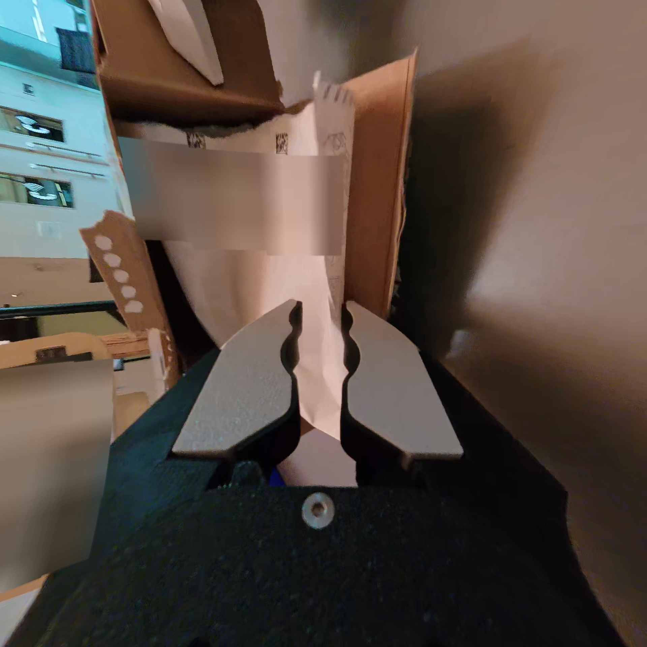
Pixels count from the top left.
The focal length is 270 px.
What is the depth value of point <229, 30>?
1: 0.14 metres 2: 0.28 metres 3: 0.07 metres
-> 1: 0.14 metres
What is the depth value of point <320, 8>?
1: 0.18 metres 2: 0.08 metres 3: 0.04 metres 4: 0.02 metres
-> 1: 0.18 metres
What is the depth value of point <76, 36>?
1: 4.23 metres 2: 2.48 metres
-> 2: 2.48 metres
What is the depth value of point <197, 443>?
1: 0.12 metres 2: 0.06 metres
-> 2: 0.06 metres
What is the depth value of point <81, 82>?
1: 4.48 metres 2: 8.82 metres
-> 1: 4.48 metres
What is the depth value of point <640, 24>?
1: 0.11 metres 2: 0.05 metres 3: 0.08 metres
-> 3: 0.08 metres
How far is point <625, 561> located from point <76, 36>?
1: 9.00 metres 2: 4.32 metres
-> 2: 4.32 metres
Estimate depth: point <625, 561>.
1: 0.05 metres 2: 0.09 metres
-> 2: 0.09 metres
